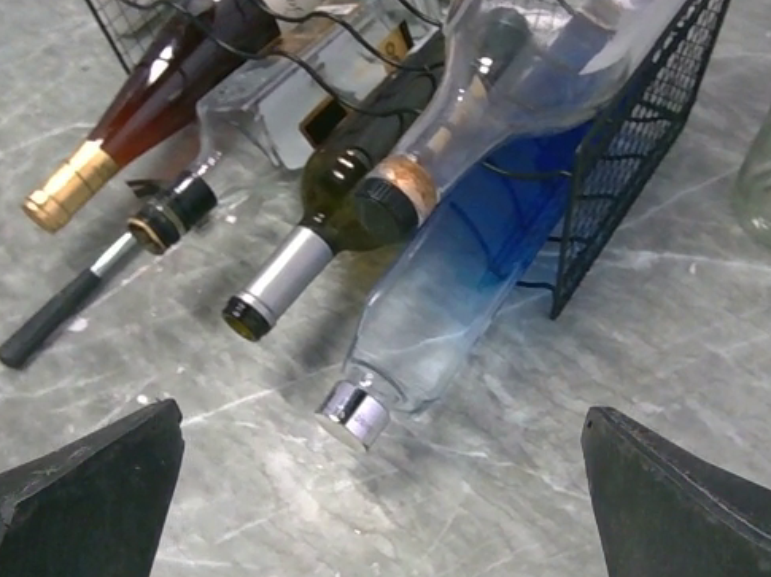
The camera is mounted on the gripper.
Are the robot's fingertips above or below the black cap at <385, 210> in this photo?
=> below
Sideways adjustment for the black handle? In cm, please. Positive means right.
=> -22.1
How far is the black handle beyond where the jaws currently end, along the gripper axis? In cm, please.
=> 23.0
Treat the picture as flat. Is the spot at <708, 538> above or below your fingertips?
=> below
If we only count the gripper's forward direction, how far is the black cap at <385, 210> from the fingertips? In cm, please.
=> 13.0
